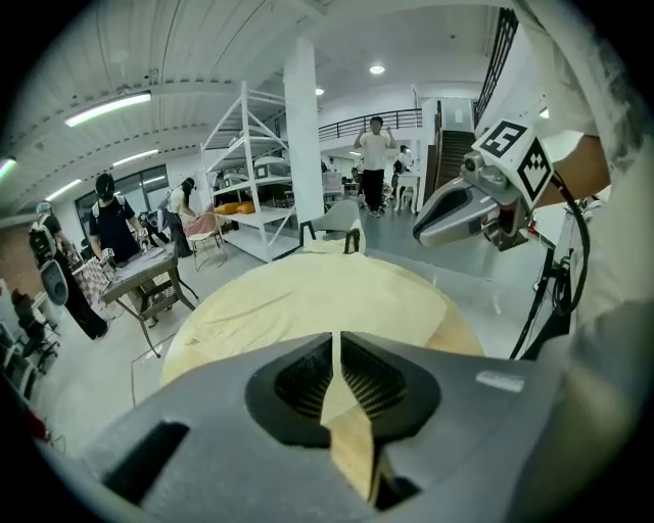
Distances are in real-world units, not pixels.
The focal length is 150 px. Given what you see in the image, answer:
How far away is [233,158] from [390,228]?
8.225 ft

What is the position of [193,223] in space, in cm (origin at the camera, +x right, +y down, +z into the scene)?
(-249.9, -60.0, 217.8)

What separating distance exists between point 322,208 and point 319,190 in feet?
0.708

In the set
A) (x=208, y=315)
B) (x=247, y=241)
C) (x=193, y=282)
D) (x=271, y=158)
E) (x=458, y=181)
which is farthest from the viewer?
(x=247, y=241)

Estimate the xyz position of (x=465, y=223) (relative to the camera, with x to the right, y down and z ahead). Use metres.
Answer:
(0.151, -0.038, 0.141)

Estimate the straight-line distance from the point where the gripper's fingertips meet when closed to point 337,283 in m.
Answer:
0.249

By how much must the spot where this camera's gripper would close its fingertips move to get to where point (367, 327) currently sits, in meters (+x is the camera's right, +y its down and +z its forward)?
(0.051, 0.067, 0.133)

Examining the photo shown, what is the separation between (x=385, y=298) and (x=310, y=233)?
1143 mm

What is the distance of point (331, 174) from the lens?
10.648ft

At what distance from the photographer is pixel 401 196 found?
9.579ft

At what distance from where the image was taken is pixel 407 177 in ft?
8.373

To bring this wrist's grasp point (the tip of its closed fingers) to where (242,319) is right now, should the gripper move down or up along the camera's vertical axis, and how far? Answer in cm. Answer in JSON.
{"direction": "down", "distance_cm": 6.7}

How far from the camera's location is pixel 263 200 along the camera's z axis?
258.8cm

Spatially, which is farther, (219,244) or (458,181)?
(219,244)

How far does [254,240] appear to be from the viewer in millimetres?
2345

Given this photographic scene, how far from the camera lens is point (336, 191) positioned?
346.1 centimetres

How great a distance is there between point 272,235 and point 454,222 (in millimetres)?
2534

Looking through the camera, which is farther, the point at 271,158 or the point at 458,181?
the point at 271,158

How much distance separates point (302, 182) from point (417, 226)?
5.155ft

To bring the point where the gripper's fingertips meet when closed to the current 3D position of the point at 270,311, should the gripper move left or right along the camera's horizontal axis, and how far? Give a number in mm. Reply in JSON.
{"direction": "left", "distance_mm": 131}

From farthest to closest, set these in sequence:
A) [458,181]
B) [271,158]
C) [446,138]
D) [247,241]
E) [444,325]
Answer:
1. [446,138]
2. [247,241]
3. [271,158]
4. [444,325]
5. [458,181]

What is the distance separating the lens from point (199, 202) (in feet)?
13.447

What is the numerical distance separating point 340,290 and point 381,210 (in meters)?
3.294

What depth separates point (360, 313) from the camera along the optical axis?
0.898 ft

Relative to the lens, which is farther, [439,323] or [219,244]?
[219,244]

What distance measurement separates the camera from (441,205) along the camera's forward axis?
0.601ft

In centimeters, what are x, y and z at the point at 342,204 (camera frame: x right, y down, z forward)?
(8.6, -44.3, 127.4)
